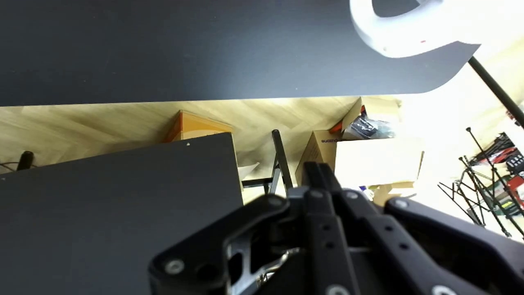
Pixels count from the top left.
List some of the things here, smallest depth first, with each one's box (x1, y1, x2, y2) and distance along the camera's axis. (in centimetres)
1. white curved plastic object: [350, 0, 494, 58], 24.0 cm
2. black metal pole: [468, 57, 524, 128], 88.8 cm
3. orange cardboard box: [163, 110, 233, 143], 149.5 cm
4. open cardboard box: [296, 131, 424, 188], 170.4 cm
5. black metal pole: [272, 129, 293, 195], 170.6 cm
6. open cardboard box: [341, 97, 401, 140], 173.1 cm
7. clear plastic bag: [342, 113, 396, 140], 173.9 cm
8. black metal pole: [459, 157, 511, 237], 273.8 cm

